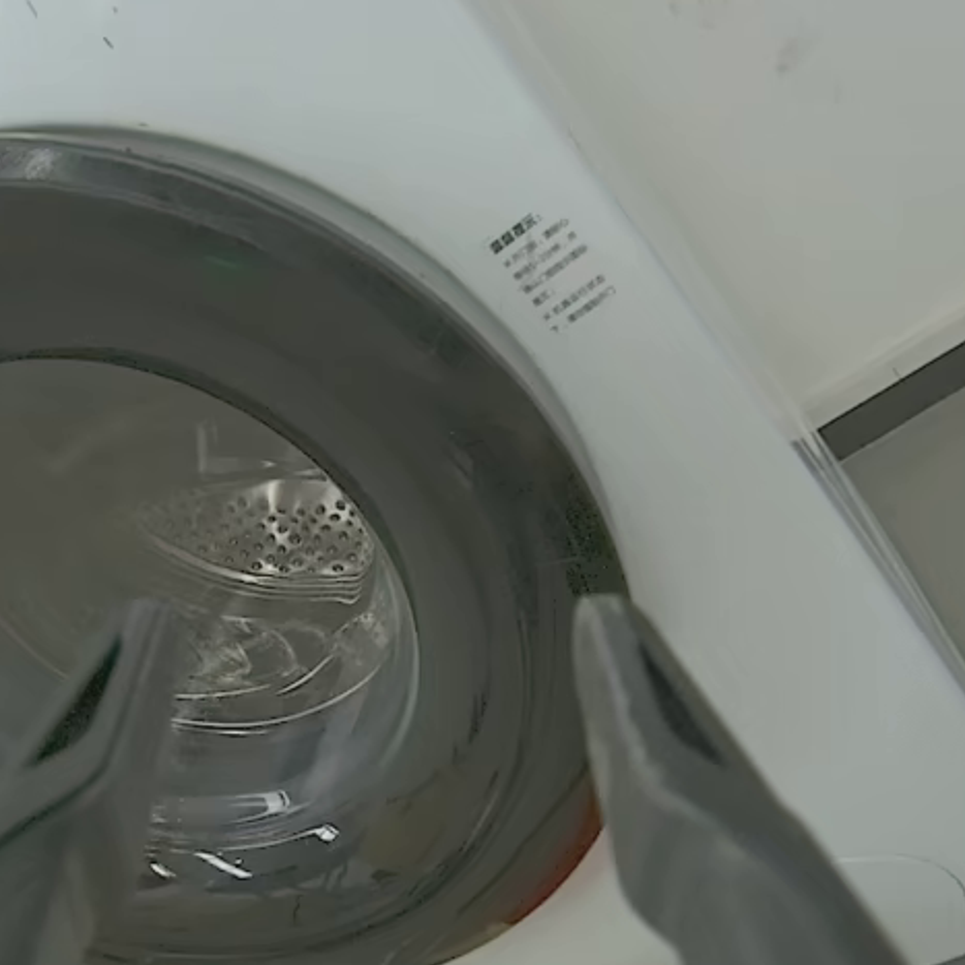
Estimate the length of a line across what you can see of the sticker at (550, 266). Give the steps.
True span ≈ 4.6 cm
Edge pixels: (519, 219), (584, 316)
Span in the image = √((584 − 519)² + (316 − 219)²) = 117 px
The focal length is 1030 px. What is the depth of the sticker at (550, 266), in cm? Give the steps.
Distance = focal length × true span / span in the image = 1030 × 4.6 / 117 = 40.5 cm
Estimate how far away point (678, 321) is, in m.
0.409
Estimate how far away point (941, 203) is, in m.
0.911
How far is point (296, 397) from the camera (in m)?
0.408
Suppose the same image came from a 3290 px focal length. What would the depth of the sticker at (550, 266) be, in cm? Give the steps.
Distance = focal length × true span / span in the image = 3290 × 4.6 / 117 = 129.4 cm
